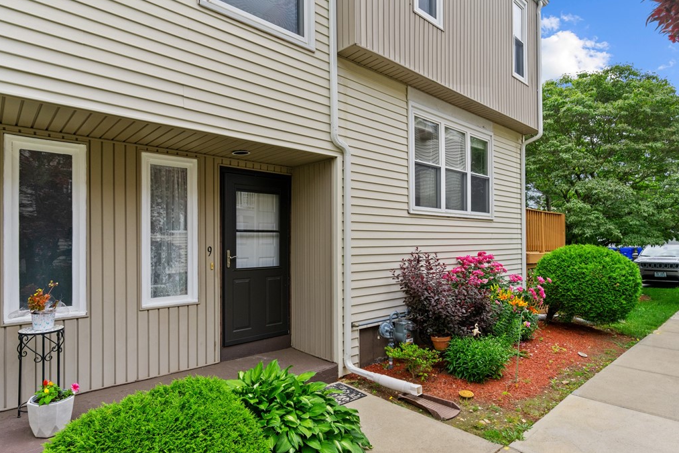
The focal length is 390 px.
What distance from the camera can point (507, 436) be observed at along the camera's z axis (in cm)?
302

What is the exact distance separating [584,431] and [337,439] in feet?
6.91

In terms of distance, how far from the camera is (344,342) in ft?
14.0

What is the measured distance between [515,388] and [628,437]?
1.11 meters

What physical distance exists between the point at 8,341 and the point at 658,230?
41.5 feet

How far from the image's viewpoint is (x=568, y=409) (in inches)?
140

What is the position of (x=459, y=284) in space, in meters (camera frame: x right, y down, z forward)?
(1.57, 0.76, 5.06)

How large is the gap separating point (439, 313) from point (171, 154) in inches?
133

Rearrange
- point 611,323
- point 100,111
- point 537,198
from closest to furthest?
point 100,111 < point 611,323 < point 537,198

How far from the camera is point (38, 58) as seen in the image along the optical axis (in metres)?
2.45

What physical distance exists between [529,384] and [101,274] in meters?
4.40

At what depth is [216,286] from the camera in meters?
4.09

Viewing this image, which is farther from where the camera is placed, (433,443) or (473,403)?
(473,403)

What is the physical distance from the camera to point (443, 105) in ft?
19.1

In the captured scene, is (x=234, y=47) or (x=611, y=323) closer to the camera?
(x=234, y=47)

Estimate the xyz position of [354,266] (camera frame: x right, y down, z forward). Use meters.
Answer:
(0.17, 0.46, 4.42)

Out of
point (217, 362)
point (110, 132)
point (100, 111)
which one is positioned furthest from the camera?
point (217, 362)

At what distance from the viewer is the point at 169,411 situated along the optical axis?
5.98ft

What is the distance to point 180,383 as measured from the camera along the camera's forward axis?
2.16 m

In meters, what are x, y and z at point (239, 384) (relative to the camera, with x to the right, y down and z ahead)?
(-0.65, 1.03, 2.52)

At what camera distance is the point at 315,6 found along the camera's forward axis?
410cm

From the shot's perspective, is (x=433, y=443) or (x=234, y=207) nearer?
(x=433, y=443)

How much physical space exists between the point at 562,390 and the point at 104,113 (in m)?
4.89
